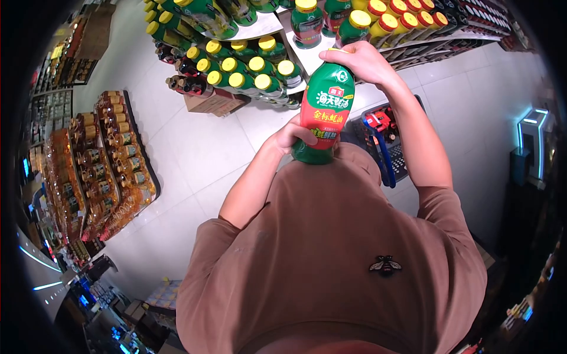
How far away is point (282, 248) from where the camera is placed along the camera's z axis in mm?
212

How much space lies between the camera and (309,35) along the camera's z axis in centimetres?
44.1

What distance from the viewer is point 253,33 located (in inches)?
15.67

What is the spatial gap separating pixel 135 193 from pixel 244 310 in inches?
92.11

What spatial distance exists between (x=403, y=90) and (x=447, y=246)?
242 mm

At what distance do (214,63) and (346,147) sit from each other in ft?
1.970

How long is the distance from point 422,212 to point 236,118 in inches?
61.52

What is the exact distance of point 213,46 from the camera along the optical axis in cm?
46.8

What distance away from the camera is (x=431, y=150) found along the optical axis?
0.243m

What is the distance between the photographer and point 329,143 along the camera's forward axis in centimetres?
35.4

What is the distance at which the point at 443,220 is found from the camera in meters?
0.191

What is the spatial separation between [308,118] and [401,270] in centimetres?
28.8

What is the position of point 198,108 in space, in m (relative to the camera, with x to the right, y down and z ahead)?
(-0.609, -0.488, 1.020)

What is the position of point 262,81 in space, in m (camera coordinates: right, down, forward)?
(-0.096, -0.341, 0.542)

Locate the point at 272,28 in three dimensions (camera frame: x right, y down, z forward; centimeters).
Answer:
(-5.2, -44.7, 38.4)

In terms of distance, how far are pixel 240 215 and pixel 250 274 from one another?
21.1 centimetres

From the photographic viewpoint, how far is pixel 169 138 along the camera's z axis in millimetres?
1716

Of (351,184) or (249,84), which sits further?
(249,84)

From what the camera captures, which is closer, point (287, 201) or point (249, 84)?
point (287, 201)

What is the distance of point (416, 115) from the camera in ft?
0.768

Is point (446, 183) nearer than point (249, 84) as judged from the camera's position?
Yes
